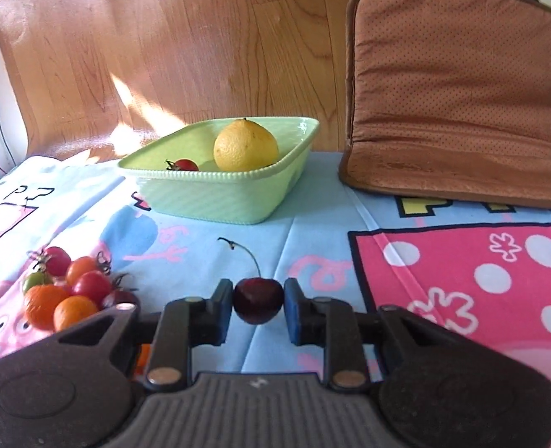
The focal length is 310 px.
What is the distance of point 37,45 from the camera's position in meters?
0.390

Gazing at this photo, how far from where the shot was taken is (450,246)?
200 mm

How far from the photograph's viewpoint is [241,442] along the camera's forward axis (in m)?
0.042

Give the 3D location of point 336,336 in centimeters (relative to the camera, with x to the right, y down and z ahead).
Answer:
(1.6, 2.9, 7.5)

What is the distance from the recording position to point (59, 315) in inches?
5.55

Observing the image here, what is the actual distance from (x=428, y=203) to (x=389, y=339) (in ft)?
0.682

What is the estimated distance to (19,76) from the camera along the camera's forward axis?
43.9 centimetres

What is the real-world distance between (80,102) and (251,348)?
21.33 inches

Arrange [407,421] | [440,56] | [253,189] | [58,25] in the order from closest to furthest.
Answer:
1. [407,421]
2. [253,189]
3. [440,56]
4. [58,25]

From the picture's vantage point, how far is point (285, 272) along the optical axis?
20.2cm

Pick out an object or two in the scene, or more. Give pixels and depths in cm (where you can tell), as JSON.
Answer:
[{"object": "red tomato", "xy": [185, 164]}, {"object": "dish", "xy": [222, 191], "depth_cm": 23.0}, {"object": "dark cherry", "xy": [258, 300], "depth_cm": 13.1}, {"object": "brown padded cushion", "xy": [466, 86], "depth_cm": 30.6}]

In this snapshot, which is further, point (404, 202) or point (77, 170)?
point (77, 170)

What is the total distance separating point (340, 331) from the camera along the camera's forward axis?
78mm

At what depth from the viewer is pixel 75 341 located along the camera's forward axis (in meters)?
0.065

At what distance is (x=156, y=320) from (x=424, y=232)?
0.201 meters

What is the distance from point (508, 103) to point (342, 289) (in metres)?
0.347

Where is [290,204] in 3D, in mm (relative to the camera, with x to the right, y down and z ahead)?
(13, -17, 273)

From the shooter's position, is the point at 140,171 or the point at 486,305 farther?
the point at 140,171
